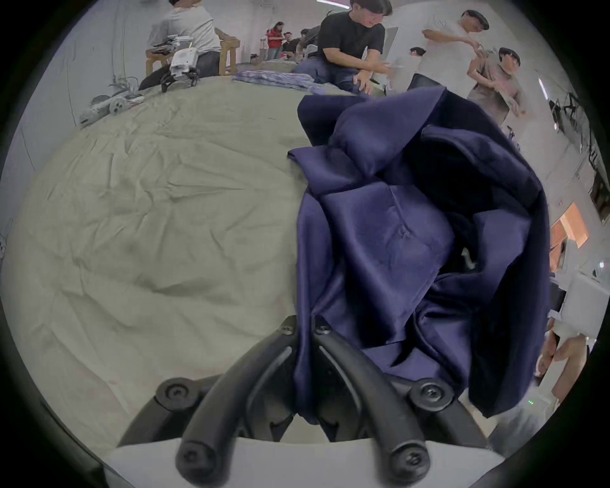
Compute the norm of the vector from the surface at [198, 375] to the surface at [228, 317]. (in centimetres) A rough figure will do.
That's roughly 4 centimetres.

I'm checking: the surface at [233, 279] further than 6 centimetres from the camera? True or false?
true

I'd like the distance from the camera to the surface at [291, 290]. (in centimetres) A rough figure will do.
It's about 12 centimetres away.

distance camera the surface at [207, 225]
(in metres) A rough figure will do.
0.13 metres.

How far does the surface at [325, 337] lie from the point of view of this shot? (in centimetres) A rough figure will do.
Looks like 8 centimetres.

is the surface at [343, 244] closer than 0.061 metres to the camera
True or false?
false

